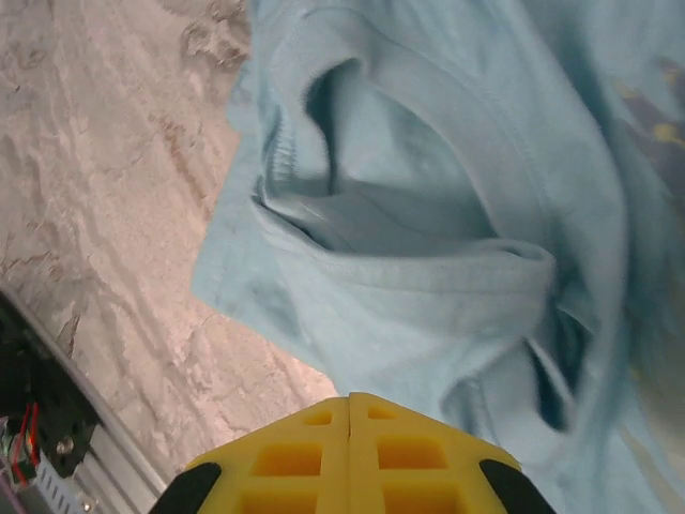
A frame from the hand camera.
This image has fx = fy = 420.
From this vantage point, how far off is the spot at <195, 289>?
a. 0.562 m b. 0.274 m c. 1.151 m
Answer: b.
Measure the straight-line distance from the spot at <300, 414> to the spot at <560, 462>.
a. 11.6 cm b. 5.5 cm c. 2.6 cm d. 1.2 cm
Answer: a.
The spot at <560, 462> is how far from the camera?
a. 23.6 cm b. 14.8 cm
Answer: b.
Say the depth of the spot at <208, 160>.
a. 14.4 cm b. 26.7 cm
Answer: b.
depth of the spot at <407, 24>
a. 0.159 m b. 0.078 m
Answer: a.
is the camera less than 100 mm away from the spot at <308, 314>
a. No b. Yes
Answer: a.
